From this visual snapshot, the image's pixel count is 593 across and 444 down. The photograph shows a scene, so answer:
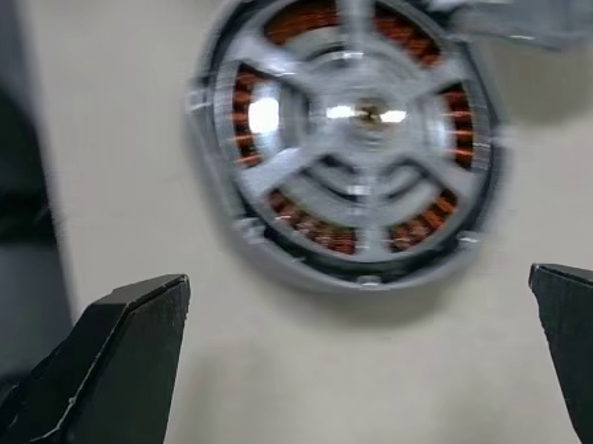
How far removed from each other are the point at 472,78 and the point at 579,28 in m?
0.034

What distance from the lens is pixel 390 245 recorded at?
15.5cm

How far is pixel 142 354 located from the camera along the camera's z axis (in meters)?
0.079

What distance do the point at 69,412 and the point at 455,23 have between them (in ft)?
0.493

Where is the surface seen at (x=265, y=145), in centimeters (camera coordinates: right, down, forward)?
(-0.9, -2.2, 15.4)

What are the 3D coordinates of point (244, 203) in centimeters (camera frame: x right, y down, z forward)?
(-1.5, -0.5, 15.3)

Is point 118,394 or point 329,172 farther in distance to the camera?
point 329,172

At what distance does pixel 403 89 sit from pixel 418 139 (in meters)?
0.016

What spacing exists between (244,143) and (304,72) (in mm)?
28

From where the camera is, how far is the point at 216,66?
0.156 metres

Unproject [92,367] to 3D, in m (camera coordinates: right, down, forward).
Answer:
(-0.026, 0.019, 0.066)

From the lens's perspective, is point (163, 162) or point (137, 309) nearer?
point (137, 309)

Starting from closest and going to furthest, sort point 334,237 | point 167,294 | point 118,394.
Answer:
point 118,394 < point 167,294 < point 334,237

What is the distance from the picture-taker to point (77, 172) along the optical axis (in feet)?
0.516

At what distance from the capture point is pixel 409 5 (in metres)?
0.163

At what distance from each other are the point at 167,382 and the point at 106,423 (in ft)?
0.083

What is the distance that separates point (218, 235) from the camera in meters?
0.158

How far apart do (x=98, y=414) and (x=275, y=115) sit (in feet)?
0.353

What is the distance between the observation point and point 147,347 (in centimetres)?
8.2

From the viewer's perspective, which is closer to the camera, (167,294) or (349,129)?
(167,294)

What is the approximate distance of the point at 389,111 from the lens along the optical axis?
0.521 ft

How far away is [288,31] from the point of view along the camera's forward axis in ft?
0.526

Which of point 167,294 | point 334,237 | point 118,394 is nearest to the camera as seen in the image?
point 118,394
